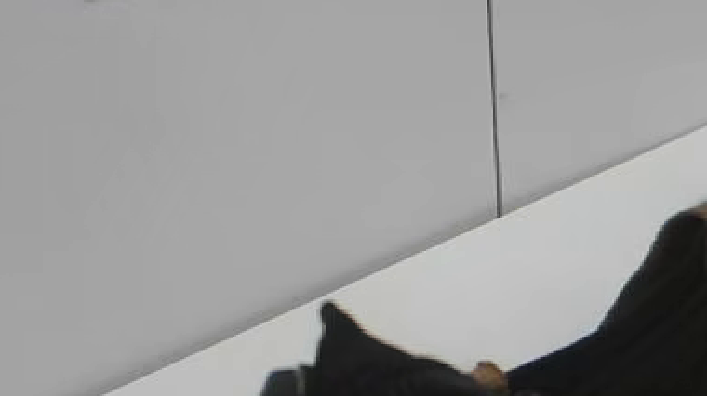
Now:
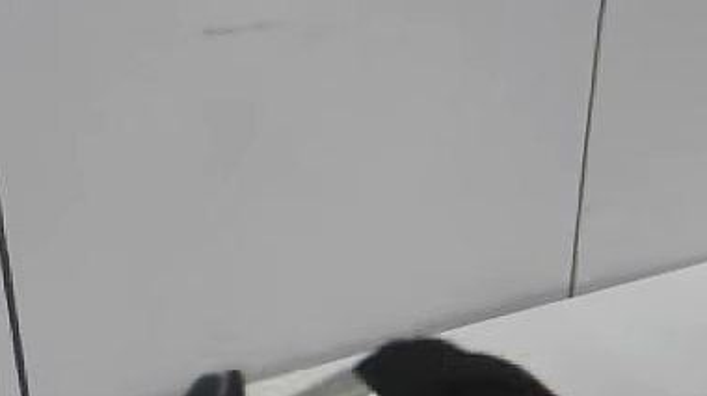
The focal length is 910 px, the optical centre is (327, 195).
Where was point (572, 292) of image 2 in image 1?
[500, 211]
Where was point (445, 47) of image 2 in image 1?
out of view
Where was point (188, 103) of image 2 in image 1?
[75, 79]
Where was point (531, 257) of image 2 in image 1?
[457, 181]
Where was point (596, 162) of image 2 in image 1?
[506, 77]
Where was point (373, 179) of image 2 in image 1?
[283, 128]
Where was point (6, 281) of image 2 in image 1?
out of view
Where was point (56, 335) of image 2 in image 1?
out of view
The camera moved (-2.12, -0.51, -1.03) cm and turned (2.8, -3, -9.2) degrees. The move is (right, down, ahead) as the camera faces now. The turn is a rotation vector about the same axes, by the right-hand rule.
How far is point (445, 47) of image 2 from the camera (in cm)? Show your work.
In image 1: out of view, so can't triangulate
Depth ≈ 55.0 cm
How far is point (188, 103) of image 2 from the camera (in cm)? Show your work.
In image 1: (75, 79)
Lens distortion: small
With the camera's turn undone = (75, 79) rotated by (-2.8, 3, 9.2) degrees = (145, 91)
Parallax in x = 145 − 188 = -43 px
Pixels from centre = 145 − 327 = -182 px
Depth = (focal length × move right − pixels from centre × move ahead) ÷ parallax = (910 × (-2.12) − (-182) × (-1.03)) ÷ (-43) = (-1929.2 − 187.46) ÷ (-43) = -2116.66 ÷ (-43) = 49.2 cm
